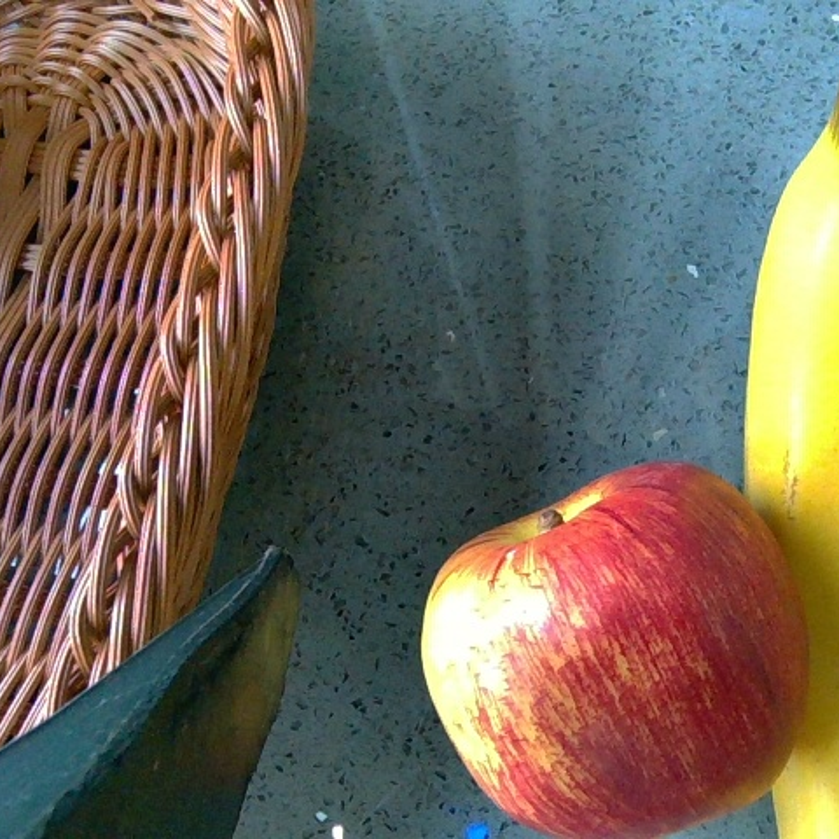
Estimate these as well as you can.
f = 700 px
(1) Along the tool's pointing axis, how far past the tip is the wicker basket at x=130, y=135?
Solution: 15.1 centimeters
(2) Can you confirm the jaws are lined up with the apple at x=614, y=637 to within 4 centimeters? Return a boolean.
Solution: True
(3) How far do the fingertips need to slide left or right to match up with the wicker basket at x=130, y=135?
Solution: Left: 12.5 centimeters
